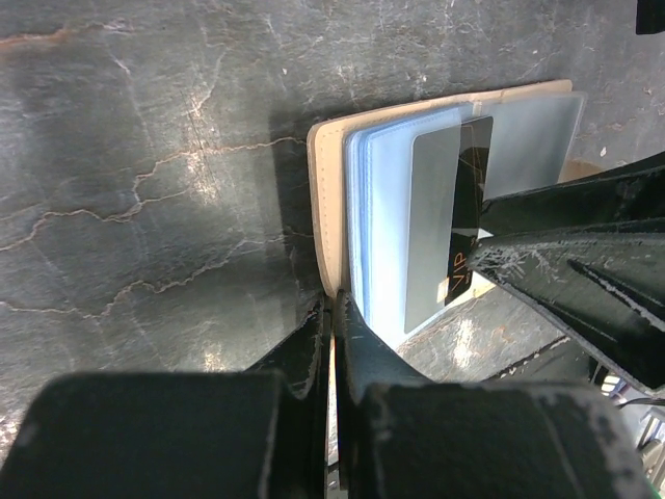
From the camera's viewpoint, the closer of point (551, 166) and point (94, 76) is point (94, 76).
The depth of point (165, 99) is 4 inches.
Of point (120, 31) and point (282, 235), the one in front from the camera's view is point (120, 31).
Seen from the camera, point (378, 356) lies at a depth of 4 inches.
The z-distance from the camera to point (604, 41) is 8 inches.
